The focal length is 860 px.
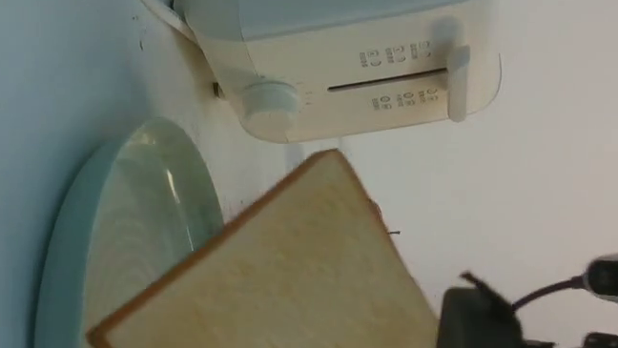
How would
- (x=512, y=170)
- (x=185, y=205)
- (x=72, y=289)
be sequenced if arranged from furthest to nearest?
(x=512, y=170)
(x=185, y=205)
(x=72, y=289)

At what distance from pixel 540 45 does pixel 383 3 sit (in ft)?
1.560

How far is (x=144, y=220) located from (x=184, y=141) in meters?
0.041

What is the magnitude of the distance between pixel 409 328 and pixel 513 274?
67.5 centimetres

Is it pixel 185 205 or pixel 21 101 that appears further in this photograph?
pixel 185 205

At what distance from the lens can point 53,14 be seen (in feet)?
0.968

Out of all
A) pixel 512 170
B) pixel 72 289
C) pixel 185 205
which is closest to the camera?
pixel 72 289

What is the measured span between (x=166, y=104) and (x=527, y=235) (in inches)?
23.91

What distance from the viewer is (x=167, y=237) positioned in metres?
0.375

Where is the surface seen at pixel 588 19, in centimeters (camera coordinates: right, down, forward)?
(25.7, -14.3, 81.1)

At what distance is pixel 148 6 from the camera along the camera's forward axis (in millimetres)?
389

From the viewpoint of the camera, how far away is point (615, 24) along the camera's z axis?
0.811m

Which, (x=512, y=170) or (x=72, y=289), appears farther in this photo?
(x=512, y=170)

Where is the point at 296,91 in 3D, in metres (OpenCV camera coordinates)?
(-0.007, -0.042, 0.439)

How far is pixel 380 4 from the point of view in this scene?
390mm

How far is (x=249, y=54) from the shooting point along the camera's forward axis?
1.357ft

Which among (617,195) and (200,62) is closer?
(200,62)

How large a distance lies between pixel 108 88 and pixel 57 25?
0.046m

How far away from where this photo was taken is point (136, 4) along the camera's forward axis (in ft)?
1.236

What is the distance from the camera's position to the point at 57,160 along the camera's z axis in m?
0.291

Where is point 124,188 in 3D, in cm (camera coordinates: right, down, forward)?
(-7.2, 0.6, 33.1)

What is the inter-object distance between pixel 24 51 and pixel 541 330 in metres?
0.843

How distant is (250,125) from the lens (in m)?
0.455
